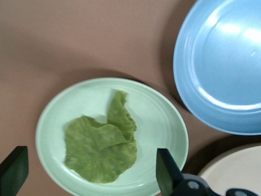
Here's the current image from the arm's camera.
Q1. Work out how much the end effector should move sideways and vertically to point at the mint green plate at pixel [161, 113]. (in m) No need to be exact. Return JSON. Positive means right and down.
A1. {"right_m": 0.08, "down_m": -0.01}

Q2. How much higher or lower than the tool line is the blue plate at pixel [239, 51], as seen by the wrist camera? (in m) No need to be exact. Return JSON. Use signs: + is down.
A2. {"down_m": -0.08}

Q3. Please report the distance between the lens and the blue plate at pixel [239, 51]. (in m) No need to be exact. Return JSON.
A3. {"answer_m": 0.25}

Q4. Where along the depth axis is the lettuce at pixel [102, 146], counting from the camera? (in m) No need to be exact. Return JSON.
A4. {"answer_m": 0.29}

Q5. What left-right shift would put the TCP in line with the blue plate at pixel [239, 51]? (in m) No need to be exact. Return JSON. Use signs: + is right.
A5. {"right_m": 0.17}

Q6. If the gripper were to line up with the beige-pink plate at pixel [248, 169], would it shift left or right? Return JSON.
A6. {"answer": "right"}

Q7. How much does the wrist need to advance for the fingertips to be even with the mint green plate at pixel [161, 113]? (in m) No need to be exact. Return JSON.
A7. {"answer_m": 0.11}

